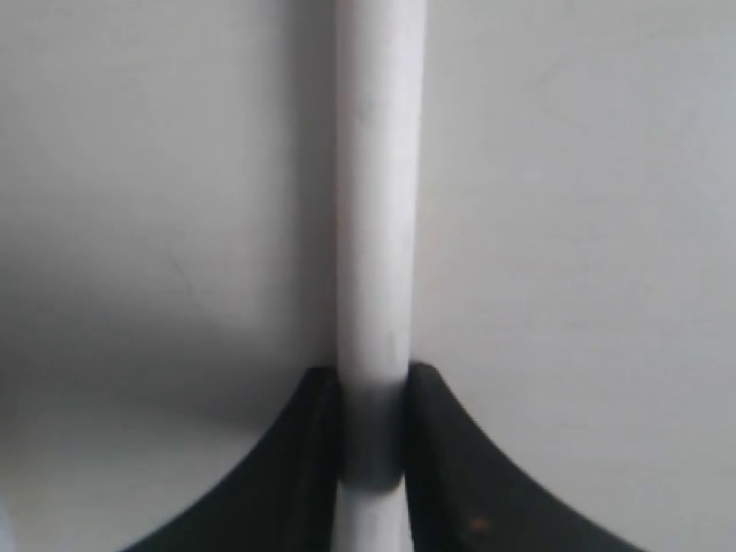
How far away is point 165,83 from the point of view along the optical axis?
98 mm

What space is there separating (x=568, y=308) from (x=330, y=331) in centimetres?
4.7

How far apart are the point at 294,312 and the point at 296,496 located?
46mm

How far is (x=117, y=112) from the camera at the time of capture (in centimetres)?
10.0

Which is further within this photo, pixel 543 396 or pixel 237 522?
pixel 543 396

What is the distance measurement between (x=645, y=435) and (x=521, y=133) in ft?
0.234

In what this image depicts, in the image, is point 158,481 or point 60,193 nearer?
point 60,193

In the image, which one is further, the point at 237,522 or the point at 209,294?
the point at 209,294

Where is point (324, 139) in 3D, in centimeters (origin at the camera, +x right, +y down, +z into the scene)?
(-0.7, -2.0, 10.1)

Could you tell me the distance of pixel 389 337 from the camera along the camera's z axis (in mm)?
104

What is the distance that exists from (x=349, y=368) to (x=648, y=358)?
0.197 feet

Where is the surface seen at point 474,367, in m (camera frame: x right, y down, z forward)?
(0.022, 0.023, 0.117)

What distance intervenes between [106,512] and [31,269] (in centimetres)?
6.2

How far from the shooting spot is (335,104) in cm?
9.8

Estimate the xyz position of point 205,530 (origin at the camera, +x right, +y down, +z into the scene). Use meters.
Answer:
(-0.018, 0.031, 0.064)

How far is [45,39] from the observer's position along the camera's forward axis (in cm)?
9.6

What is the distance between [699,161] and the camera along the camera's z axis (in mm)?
99

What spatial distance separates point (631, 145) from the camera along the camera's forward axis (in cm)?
9.9

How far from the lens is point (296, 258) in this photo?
0.109 meters

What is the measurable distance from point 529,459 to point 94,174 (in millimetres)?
106

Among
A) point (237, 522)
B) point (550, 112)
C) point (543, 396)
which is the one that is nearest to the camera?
point (237, 522)

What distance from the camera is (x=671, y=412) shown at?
0.119 metres

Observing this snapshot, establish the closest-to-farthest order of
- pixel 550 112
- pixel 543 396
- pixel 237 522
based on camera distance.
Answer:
1. pixel 237 522
2. pixel 550 112
3. pixel 543 396
